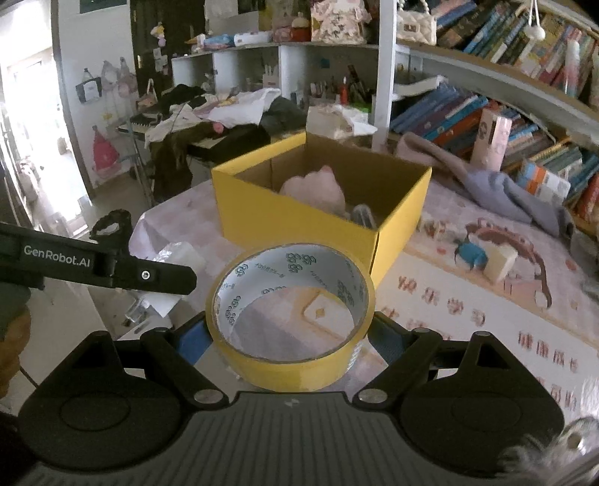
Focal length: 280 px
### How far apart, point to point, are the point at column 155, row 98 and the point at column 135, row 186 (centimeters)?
Around 78.4 cm.

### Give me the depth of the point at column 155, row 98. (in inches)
74.8 in from the camera.

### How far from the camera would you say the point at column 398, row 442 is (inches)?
1.6 in.

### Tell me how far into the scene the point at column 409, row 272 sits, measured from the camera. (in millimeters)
Close to 370 mm.

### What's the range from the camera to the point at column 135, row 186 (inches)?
It's about 82.9 in away.

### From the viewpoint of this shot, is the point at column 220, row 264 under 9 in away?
No.

